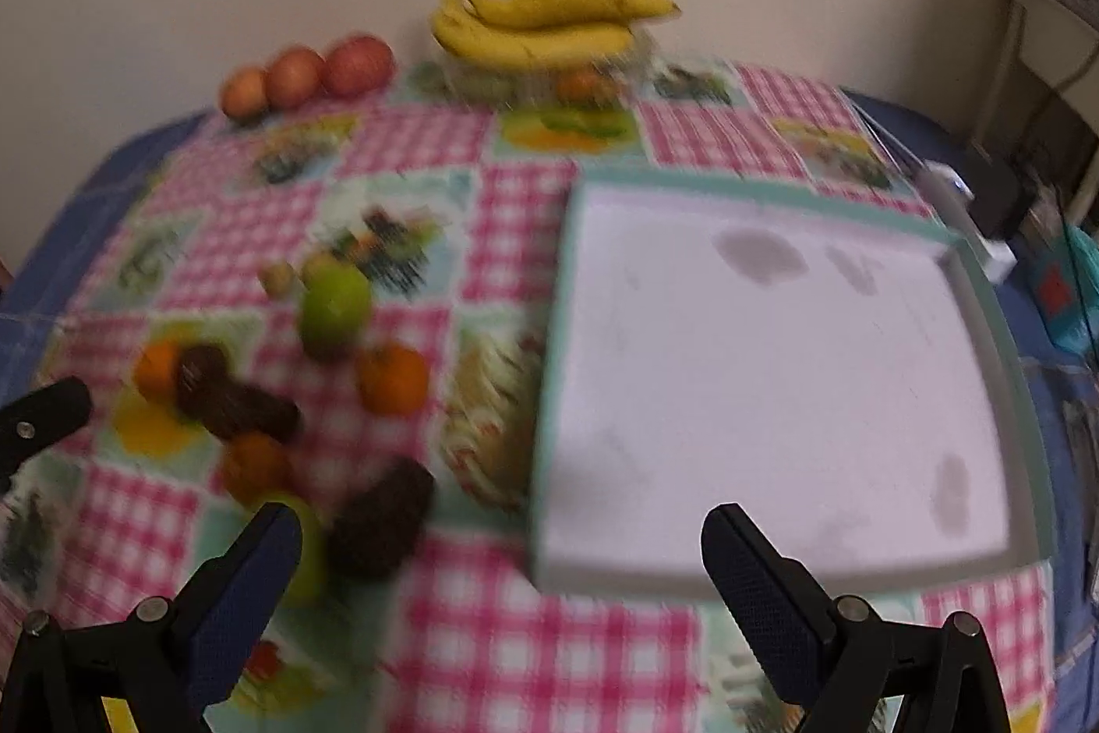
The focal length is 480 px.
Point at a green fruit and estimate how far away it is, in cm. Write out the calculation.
Location: (337, 306)
Edges: (335, 265), (335, 357)
Apparent size = 357 - 265 = 92 px
Actual size ≈ 4.9 cm
Depth = focal length · actual size / apparent size = 480 · 4.9 / 92 = 25.6 cm
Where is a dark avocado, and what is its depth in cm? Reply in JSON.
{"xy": [384, 522], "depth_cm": 17.6}
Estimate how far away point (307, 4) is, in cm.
41.1
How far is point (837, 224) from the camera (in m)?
0.243
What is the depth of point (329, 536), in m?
0.177
